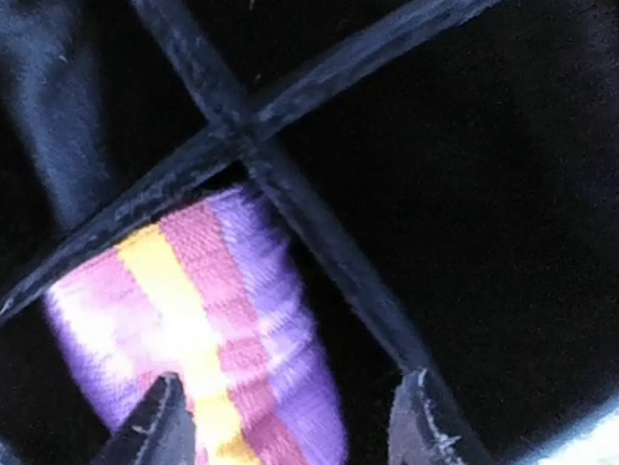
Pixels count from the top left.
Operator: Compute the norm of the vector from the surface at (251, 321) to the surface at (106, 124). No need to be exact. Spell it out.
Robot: five centimetres
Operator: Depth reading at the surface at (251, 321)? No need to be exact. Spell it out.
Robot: eleven centimetres
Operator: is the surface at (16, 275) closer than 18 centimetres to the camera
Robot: yes
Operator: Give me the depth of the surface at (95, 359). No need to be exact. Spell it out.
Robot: eleven centimetres
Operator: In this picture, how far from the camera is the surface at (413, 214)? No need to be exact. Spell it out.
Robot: fourteen centimetres
